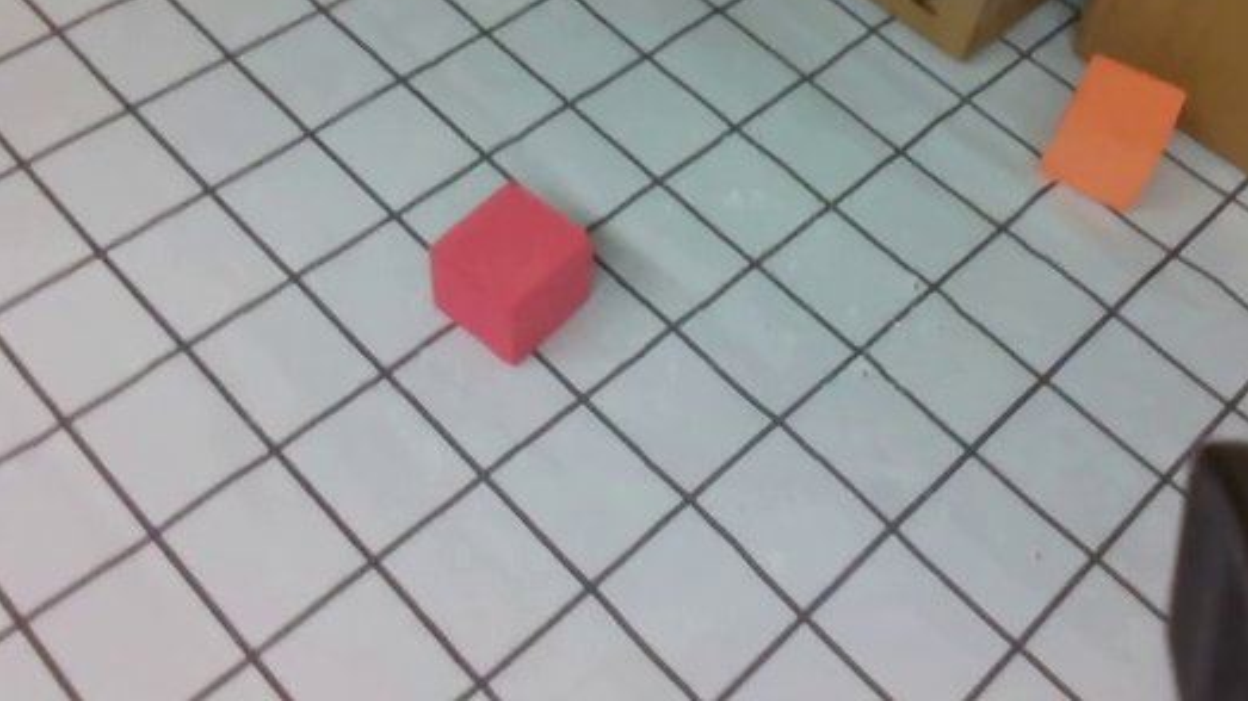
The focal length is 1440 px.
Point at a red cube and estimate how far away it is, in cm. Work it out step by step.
Location: (511, 270)
Edges: (459, 324), (565, 218)
Apparent size = √((565 − 459)² + (324 − 218)²) = 150 px
True size ≈ 4.9 cm
Depth = focal length × true size ÷ apparent size = 1440 × 4.9 ÷ 150 = 47.0 cm
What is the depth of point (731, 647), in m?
0.41
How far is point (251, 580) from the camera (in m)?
0.41
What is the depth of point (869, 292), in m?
0.49
